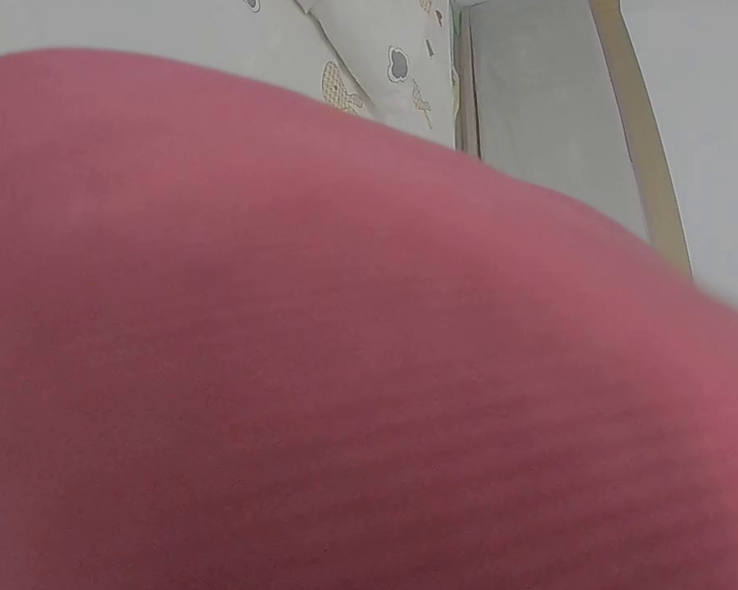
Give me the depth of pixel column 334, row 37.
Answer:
Approx. 0.464 m
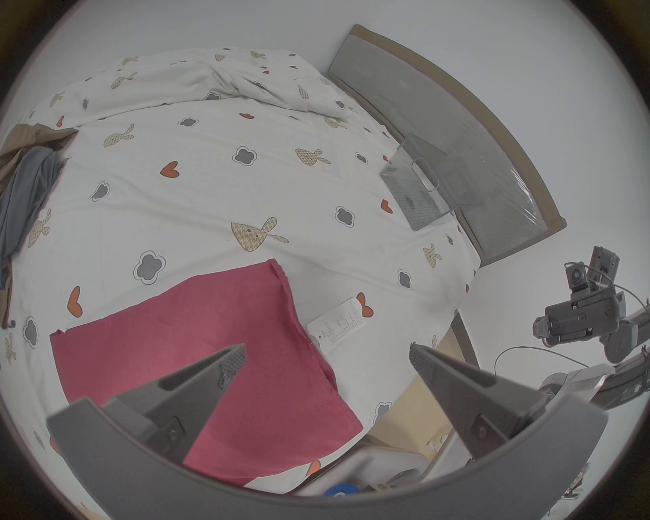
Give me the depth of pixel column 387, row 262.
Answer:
Approx. 0.348 m
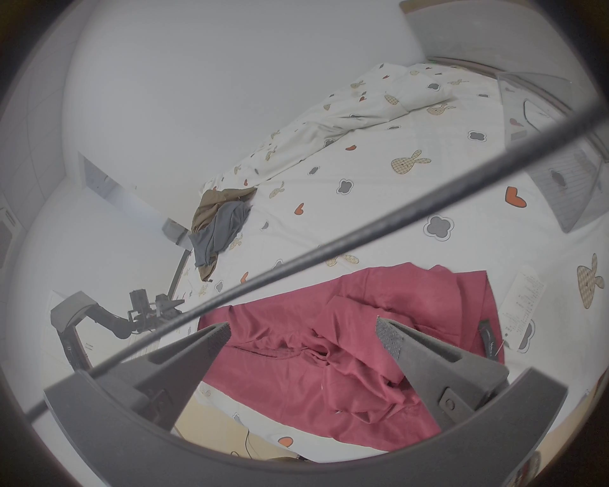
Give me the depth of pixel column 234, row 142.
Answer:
Approx. 1.066 m
